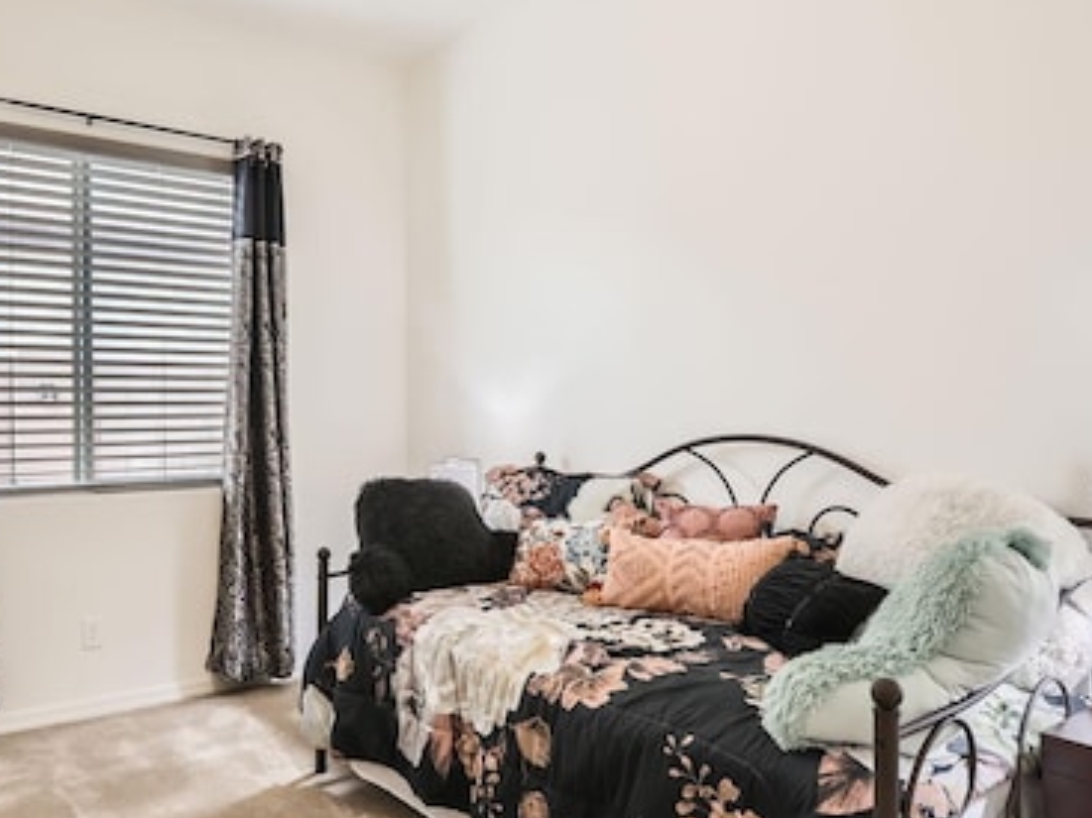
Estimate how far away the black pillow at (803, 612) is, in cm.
214.4
